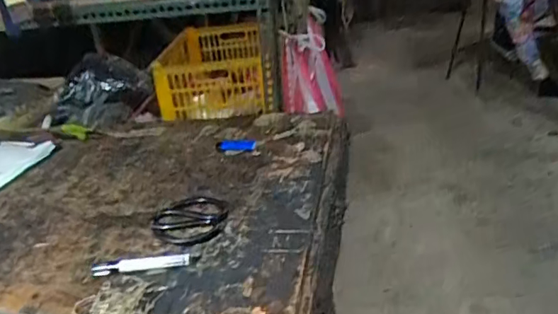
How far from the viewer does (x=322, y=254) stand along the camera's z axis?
0.67m

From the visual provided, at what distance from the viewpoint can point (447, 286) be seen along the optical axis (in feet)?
4.94

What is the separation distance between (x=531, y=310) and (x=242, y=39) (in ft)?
3.84

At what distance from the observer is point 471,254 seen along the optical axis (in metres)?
1.55

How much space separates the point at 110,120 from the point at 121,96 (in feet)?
0.38

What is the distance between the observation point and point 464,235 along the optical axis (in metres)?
1.60

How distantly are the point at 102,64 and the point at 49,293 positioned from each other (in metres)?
0.82

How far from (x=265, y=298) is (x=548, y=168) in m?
1.72

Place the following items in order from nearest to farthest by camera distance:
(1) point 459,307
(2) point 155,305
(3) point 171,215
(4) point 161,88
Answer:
(2) point 155,305 < (3) point 171,215 < (4) point 161,88 < (1) point 459,307

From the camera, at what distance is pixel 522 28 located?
2.22 m

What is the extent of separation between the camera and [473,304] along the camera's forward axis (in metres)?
1.46

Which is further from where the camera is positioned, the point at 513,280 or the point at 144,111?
the point at 513,280

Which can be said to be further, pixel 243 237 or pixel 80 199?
pixel 80 199

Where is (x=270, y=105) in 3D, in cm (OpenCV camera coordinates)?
(-1.7, -10.9, 104.0)

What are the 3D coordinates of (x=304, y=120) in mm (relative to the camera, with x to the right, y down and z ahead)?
(51, -72, 963)

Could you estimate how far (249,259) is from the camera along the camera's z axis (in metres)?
0.63

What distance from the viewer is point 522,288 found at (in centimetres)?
149.9

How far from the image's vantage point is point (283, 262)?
2.048ft

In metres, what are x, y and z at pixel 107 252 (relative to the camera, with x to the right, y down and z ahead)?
(-0.244, 0.136, 0.694)

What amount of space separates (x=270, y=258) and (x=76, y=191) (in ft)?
1.41

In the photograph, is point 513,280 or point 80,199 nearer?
point 80,199

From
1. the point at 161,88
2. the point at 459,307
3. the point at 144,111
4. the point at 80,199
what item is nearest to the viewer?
the point at 80,199

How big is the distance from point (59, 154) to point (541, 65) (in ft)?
6.63
